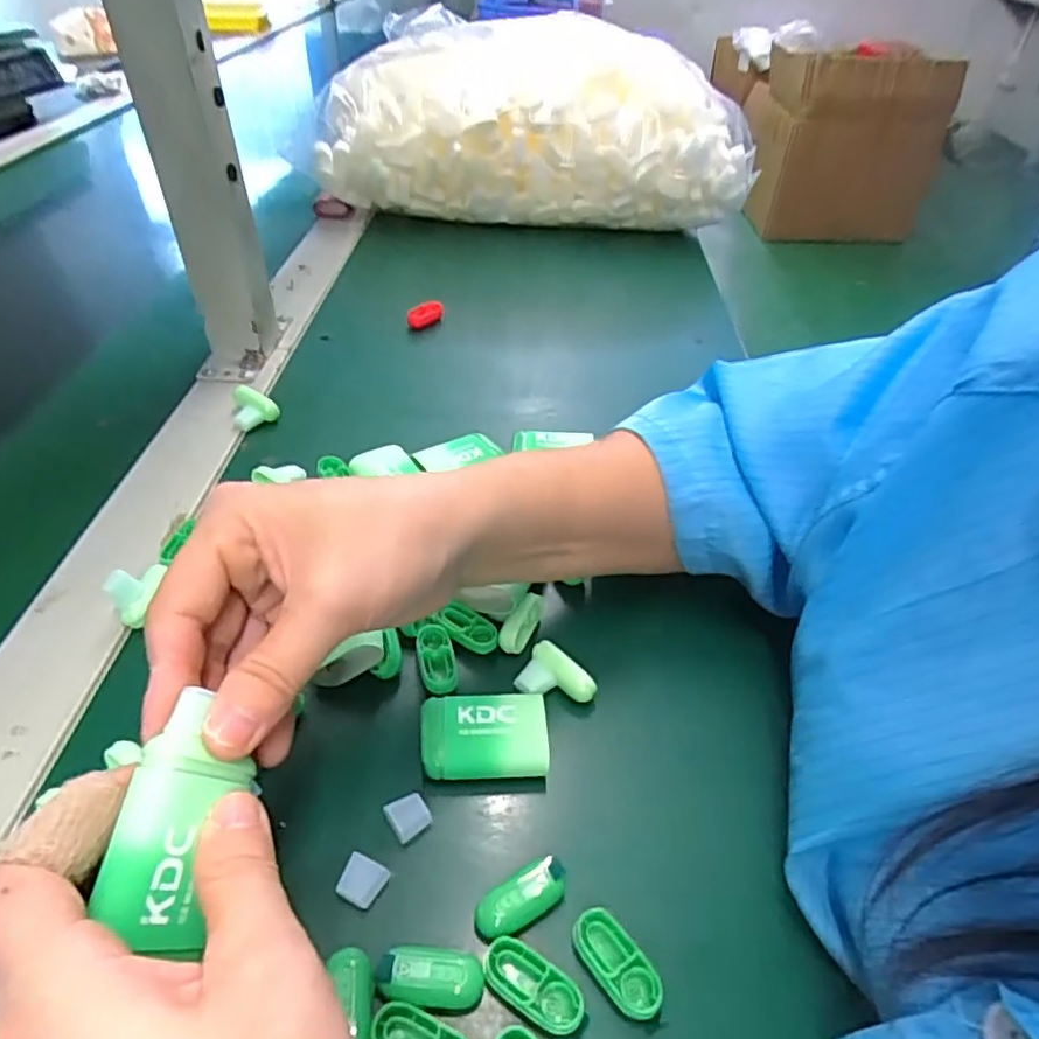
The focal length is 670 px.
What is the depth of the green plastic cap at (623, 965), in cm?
22.2
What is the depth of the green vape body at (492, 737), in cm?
27.5
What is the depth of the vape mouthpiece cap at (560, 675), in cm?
29.7
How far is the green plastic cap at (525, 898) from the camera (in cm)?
23.3
